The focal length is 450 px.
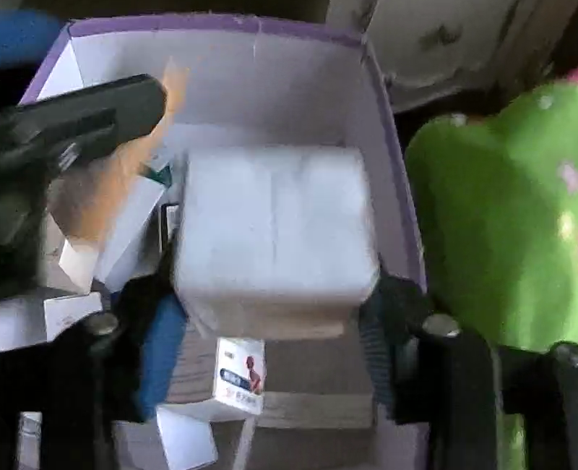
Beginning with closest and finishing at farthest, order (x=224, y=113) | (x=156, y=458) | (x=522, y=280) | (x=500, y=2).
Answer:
1. (x=522, y=280)
2. (x=156, y=458)
3. (x=224, y=113)
4. (x=500, y=2)

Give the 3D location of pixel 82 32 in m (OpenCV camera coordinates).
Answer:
(-0.156, -0.144, 0.281)

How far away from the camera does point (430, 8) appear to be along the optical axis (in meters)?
0.402

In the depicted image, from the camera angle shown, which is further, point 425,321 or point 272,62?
point 272,62

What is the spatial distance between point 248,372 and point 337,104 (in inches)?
8.46

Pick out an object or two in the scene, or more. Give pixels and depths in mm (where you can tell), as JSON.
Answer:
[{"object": "white carton", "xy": [273, 231]}, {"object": "purple-edged white box", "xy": [388, 139], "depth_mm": 260}]

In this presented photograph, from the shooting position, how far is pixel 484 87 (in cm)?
52.5

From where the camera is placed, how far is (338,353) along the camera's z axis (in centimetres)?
29.8

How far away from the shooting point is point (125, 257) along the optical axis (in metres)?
0.315

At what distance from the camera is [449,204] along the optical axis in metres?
0.243

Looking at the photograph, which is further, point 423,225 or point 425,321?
point 423,225

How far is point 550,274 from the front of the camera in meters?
0.206

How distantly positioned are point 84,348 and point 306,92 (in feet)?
0.974

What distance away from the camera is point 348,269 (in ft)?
0.310

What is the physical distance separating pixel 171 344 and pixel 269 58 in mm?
267

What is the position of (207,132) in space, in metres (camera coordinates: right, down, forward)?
(-0.069, -0.086, 0.367)

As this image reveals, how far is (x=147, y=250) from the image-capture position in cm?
32.6

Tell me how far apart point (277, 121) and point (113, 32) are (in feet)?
0.498
